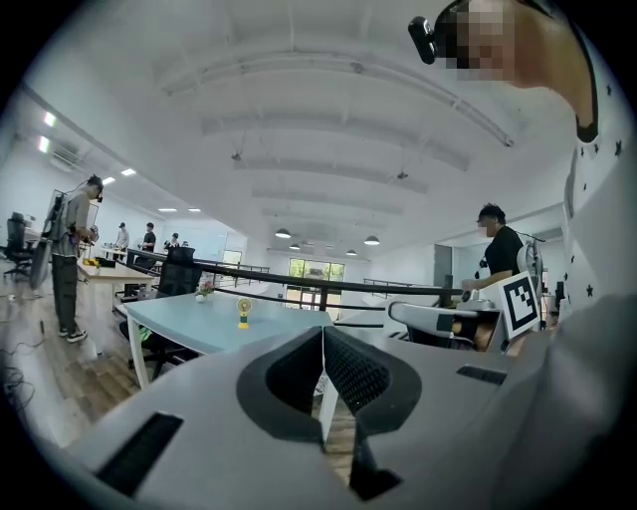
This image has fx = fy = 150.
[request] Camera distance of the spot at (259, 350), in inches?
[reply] 2.8 inches.
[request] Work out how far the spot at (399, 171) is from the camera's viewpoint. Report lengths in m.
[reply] 3.038 meters.
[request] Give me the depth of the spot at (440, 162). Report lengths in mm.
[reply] 2338 millimeters.
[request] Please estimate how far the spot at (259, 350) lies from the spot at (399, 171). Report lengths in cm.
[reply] 405.9 centimeters.
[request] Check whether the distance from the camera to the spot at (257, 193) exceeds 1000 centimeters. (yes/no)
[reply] No.
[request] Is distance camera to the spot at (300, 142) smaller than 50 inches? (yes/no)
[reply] No.
